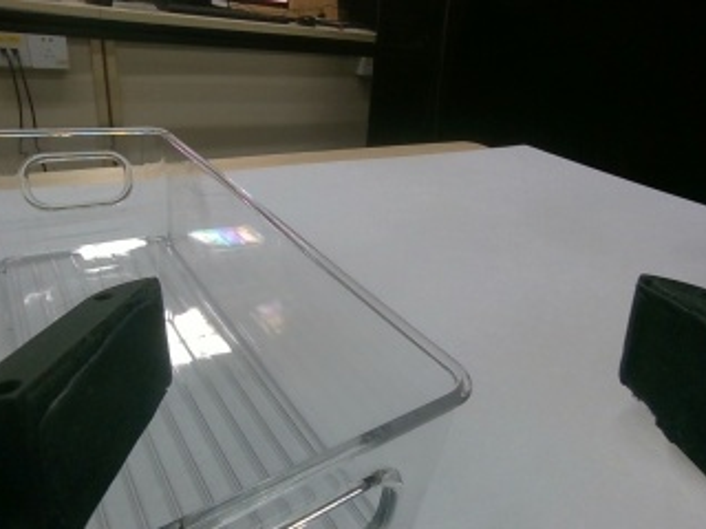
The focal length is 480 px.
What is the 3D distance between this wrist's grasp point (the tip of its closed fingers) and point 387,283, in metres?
0.195

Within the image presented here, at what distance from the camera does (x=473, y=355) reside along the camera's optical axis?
253 millimetres

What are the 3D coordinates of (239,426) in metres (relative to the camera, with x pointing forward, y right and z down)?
(0.192, -0.046, 0.065)

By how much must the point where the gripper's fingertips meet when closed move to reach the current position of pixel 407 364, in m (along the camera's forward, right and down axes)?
(0.026, 0.008, 0.022)

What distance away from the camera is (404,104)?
1.506 meters

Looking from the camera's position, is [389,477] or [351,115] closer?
[389,477]

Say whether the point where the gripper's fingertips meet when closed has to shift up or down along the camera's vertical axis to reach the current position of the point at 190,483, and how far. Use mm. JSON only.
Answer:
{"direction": "down", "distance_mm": 70}

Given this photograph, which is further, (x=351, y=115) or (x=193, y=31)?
(x=351, y=115)

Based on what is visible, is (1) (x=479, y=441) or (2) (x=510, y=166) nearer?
(1) (x=479, y=441)

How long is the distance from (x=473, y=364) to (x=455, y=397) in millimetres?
139

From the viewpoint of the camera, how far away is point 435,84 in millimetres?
1471

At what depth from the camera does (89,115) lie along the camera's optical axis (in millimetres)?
1350

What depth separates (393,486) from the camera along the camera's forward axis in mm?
128

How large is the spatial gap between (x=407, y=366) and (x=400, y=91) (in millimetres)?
1468

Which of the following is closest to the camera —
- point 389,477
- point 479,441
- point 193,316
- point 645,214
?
point 389,477

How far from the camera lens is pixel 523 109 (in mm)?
1209

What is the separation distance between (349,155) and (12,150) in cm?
41.8

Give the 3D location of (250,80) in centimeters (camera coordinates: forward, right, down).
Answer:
(159.4, -34.3, -61.6)

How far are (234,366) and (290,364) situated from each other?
0.088 feet

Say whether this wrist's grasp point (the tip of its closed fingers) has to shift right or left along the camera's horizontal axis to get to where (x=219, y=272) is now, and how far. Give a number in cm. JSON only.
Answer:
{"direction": "left", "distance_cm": 7.9}

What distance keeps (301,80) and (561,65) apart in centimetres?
92.4

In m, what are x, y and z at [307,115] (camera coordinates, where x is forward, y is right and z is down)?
(1.779, -0.168, -0.553)

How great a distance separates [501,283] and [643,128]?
828 millimetres

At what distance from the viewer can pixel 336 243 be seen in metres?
0.348

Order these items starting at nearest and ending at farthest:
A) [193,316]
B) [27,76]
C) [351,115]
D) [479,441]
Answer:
[479,441] → [193,316] → [27,76] → [351,115]

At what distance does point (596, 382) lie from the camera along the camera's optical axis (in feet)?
0.810

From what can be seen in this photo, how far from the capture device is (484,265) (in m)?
0.347
